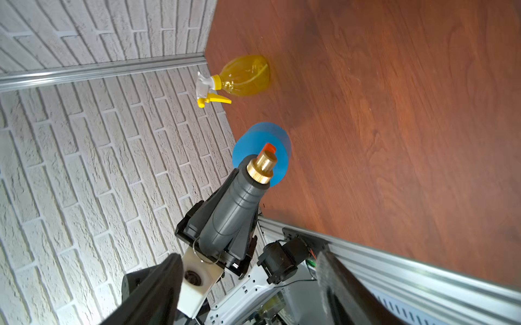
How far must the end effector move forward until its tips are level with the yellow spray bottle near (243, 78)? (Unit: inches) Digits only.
16.4
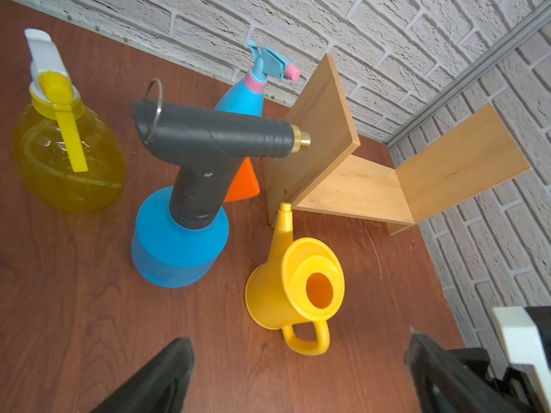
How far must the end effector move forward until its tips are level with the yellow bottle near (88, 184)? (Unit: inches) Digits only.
6.9
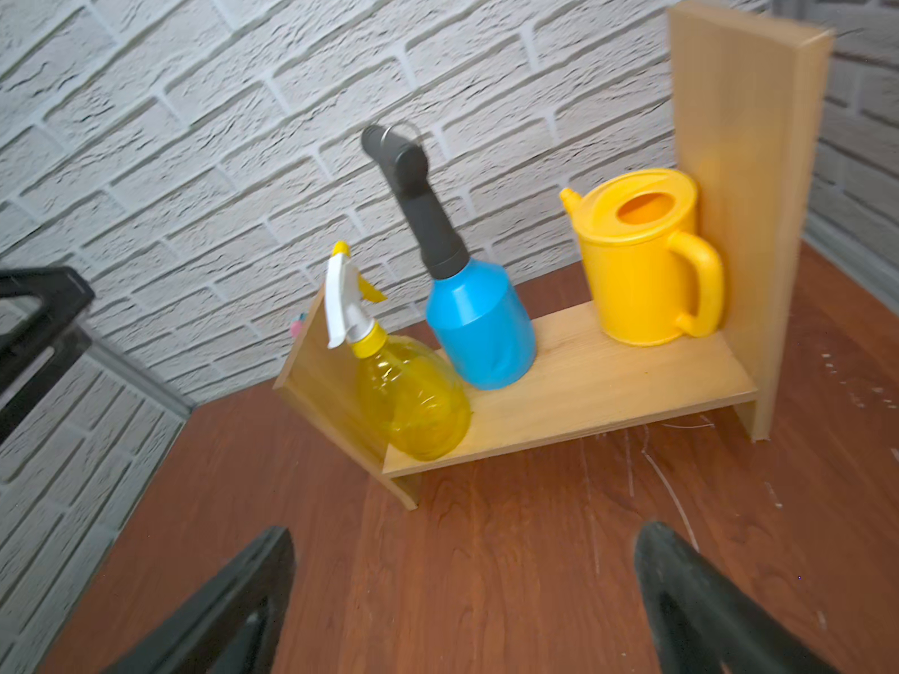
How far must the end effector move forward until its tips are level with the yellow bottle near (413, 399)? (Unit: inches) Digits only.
8.6
